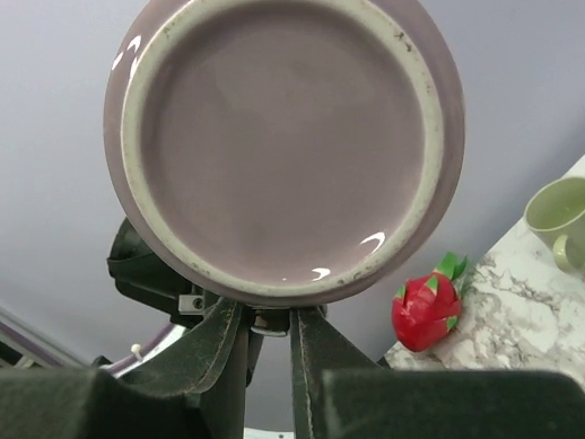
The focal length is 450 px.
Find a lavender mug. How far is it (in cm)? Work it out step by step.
Pixel: (284, 103)
Endpoints: (104, 134), (463, 134)
Apparent span = 463 - 104 = 359 px
Actual span ≈ 8.4 cm
Distance from the camera = focal length × actual span / apparent span = 450 × 8.4 / 359 = 10.5 cm
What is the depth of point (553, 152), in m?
0.72
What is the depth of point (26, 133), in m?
0.61
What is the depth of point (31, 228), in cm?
64.5
